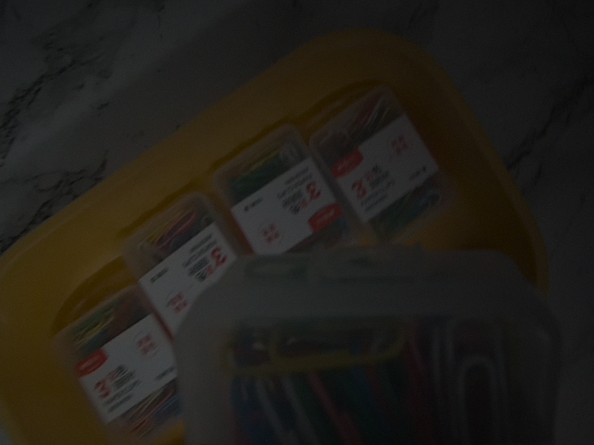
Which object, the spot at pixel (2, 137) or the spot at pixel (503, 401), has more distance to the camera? The spot at pixel (2, 137)
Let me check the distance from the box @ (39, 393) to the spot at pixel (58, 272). 2.1 inches
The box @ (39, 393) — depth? 10.9 inches
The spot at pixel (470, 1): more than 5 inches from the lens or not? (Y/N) Y
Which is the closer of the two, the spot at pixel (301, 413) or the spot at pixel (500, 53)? The spot at pixel (301, 413)
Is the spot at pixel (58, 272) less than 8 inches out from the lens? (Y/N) N
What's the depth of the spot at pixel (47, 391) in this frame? 11.1 inches
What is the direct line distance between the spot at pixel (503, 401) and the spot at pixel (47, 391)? 10.4 inches
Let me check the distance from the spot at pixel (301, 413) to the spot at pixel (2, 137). 11.8 inches
